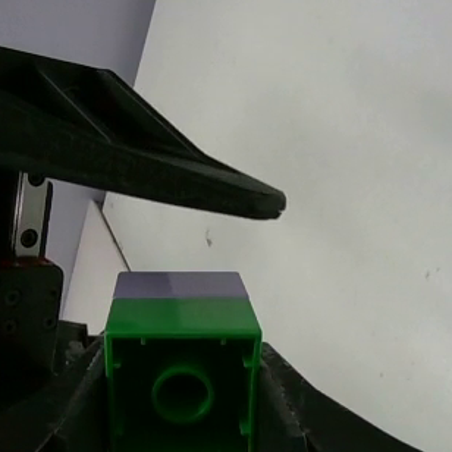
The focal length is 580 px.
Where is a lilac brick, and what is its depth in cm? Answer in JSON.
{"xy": [135, 286], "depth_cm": 13.6}
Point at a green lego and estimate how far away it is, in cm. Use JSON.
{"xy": [181, 332], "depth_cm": 11.3}
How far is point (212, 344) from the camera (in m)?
0.119
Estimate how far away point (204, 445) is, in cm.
12.0
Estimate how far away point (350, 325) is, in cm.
37.4
